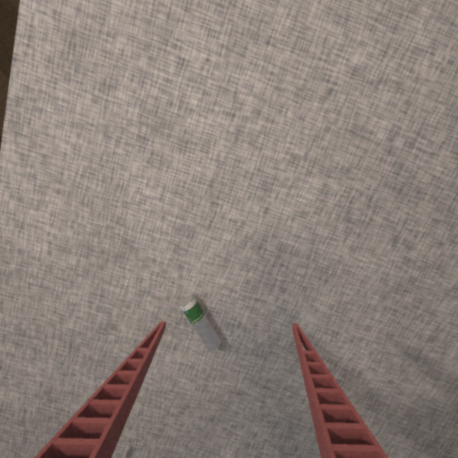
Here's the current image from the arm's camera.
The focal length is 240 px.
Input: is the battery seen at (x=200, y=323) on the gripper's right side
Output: No
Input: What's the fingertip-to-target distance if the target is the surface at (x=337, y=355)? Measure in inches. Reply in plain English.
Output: I estimate 9.1 in.
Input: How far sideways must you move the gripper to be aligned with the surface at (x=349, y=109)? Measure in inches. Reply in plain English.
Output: 4.3 in right, roughly.
